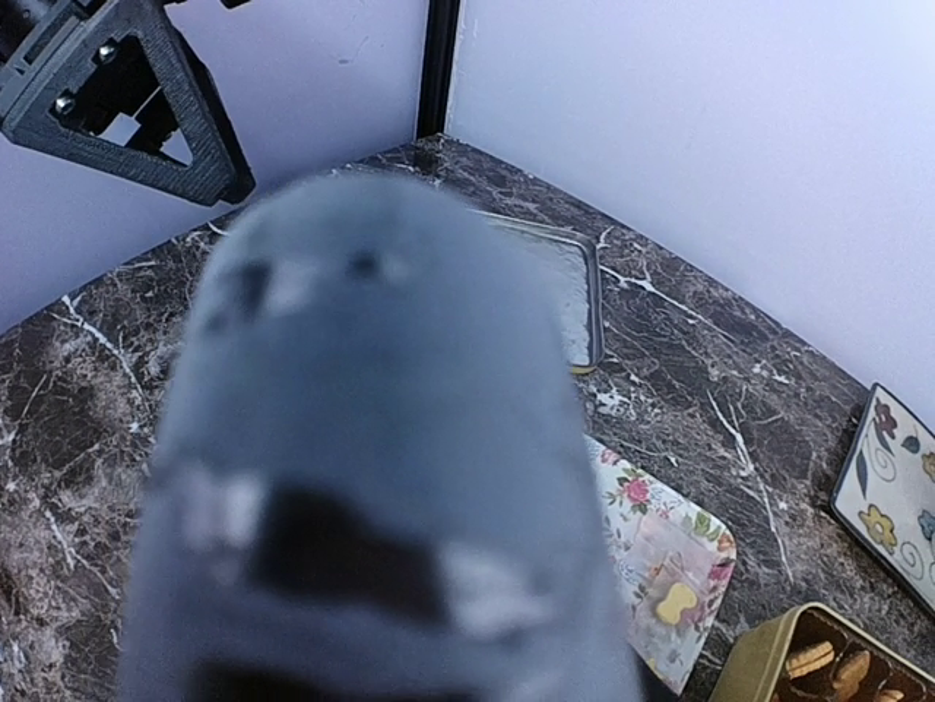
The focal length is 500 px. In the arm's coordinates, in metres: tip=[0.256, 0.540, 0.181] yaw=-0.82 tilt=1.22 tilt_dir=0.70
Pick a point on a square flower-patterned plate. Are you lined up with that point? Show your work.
Square flower-patterned plate: at (653, 525)
Going straight down, the gripper lands at: (410, 687)
Gap right in the image ≈ 0.147 m
Gap up in the image ≈ 0.093 m
Image right, in the arm's axes = (cos(yaw), sin(yaw)) = (cos(-0.82), sin(-0.82)) = (0.682, -0.731)
Image up, in the arm's axes = (-sin(yaw), cos(yaw)) = (0.731, 0.682)
Move = gap right × image right + gap up × image up = 0.147 × (0.682, -0.731) + 0.093 × (0.731, 0.682) = (0.168, -0.044) m
New position = tip + move = (0.256, 0.540) + (0.168, -0.044) = (0.424, 0.496) m
Distance to move = √(0.168² + (-0.044)²) = 0.174 m
Lined up (within 0.02 m)? 0.174 ≥ 0.02, so no
